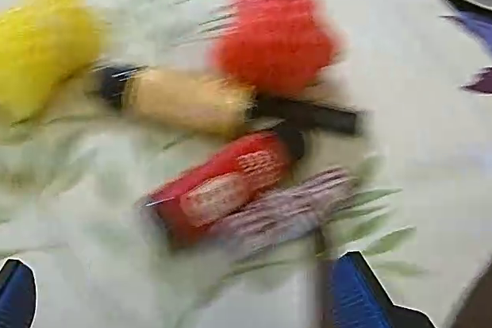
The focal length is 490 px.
4 centimetres of clearance, enough for the patterned wrapper at (283, 216)? Answer yes or no. -> yes
Say the depth of the red bottle at (252, 162). No need to be exact. Spell it out. -> seventeen centimetres
For the log: distance between the black cap at (292, 136) and the patterned wrapper at (283, 216)? No need to be exact. Spell it out. -> four centimetres
Planning a pinch grasp: is the red bottle at (252, 162) narrower than the 1 centimetre finger gap? Answer yes or no. -> no
